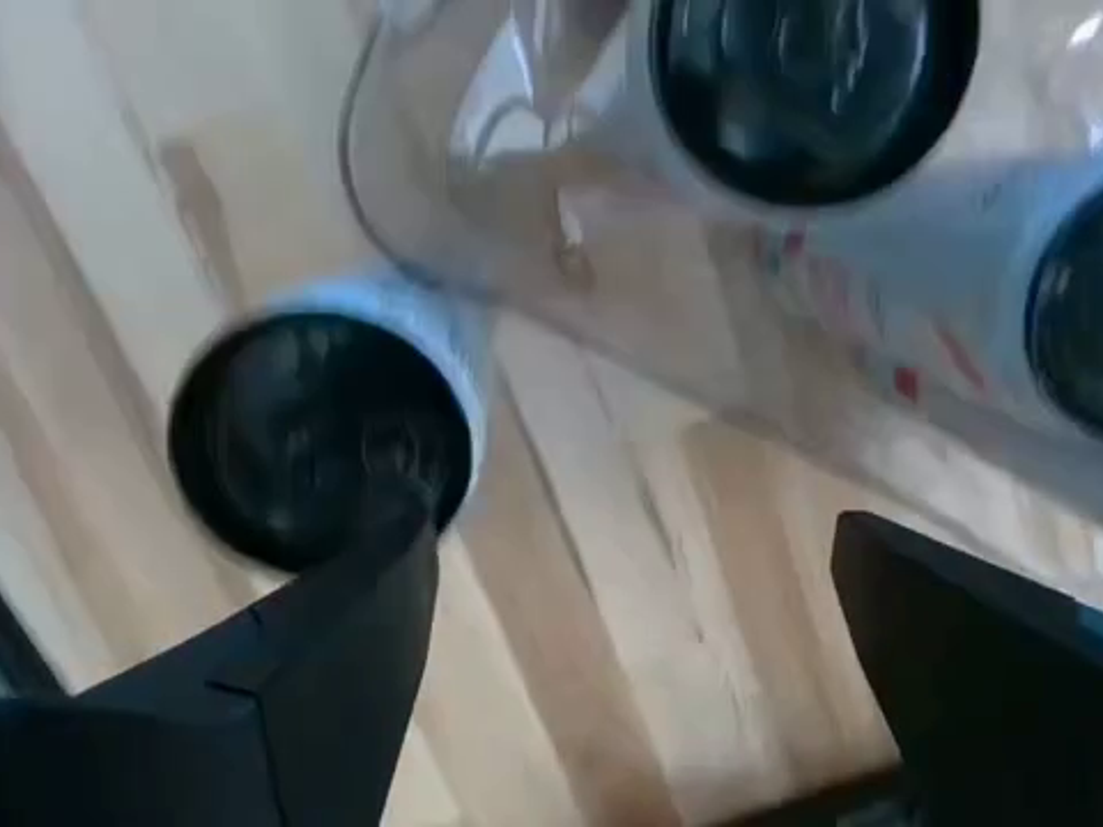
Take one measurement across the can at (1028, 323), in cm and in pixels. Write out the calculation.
True span ≈ 5.3 cm
Edges: (1028, 159), (1028, 423)
Span in pixels = 423 - 159 = 264 px
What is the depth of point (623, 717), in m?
0.343
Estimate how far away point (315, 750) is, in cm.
6.8
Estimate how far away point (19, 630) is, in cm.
30.7
